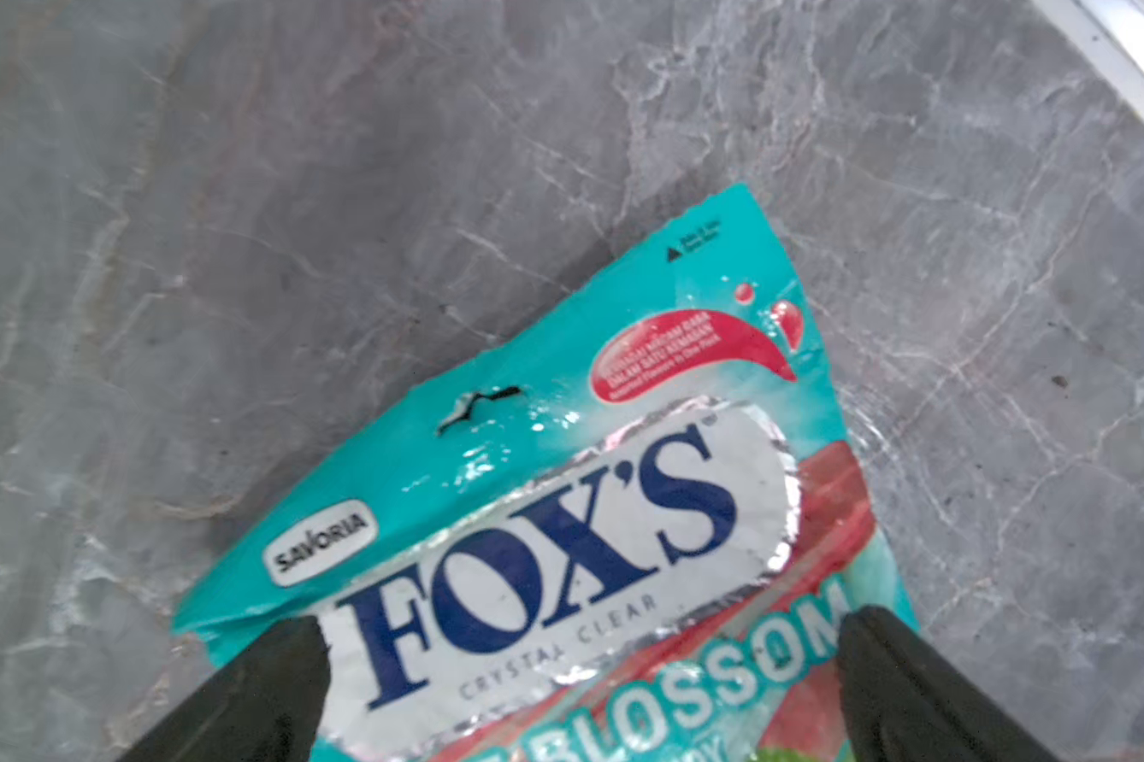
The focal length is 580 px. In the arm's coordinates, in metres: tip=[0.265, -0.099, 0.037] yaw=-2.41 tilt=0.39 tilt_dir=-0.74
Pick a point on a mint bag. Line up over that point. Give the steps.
Mint bag: at (572, 512)
Going straight down, the gripper lands at: (584, 640)
Offset right in the image ≈ -0.003 m
Offset up in the image ≈ 0.021 m
Image right, in the arm's axes = (cos(yaw), sin(yaw)) = (cos(-2.41), sin(-2.41)) = (-0.744, -0.668)
Image up, in the arm's axes = (-sin(yaw), cos(yaw)) = (0.668, -0.744)
Move = offset right × image right + offset up × image up = -0.003 × (-0.744, -0.668) + 0.021 × (0.668, -0.744) = (0.016, -0.014) m
Goal = tip + move = (0.265, -0.099) + (0.016, -0.014) = (0.281, -0.113) m
Distance to move = √(0.016² + (-0.014)²) = 0.021 m
Lined up before moving (within 0.02 m)? 0.021 ≥ 0.02, so no
